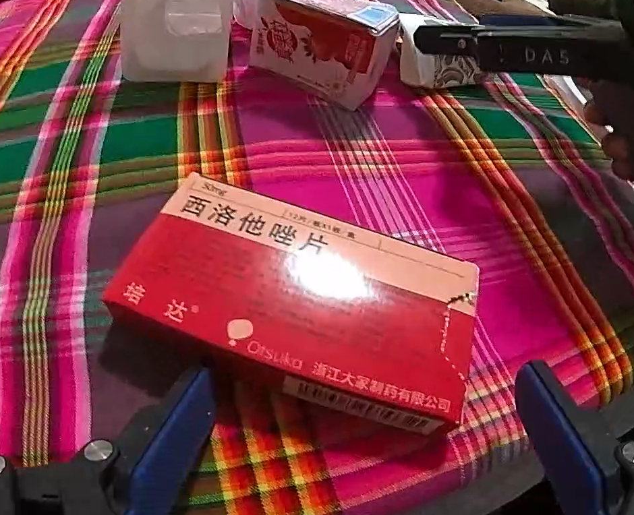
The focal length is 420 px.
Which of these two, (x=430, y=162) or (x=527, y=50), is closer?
(x=527, y=50)

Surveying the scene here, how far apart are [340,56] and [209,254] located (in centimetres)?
13.0

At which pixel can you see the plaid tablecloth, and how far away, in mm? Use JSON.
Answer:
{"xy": [35, 139], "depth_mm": 168}

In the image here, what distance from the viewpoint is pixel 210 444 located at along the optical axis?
107 millimetres

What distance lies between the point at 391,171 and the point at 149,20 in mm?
150

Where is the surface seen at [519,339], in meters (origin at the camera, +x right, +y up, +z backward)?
(0.077, -0.032, -0.144)

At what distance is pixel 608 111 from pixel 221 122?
8.03 inches

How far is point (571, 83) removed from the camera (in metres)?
0.31

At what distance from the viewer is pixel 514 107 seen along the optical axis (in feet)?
0.84

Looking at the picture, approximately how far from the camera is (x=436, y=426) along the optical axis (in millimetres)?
108

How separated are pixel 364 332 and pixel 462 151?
13.9cm

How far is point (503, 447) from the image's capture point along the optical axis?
117mm

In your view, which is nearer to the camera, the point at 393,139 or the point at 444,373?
the point at 444,373

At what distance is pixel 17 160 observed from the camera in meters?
0.16

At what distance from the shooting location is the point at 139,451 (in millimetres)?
74

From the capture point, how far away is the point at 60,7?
255 millimetres

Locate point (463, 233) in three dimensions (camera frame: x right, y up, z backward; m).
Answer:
(0.063, 0.010, -0.173)

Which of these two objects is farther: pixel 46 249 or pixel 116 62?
pixel 116 62
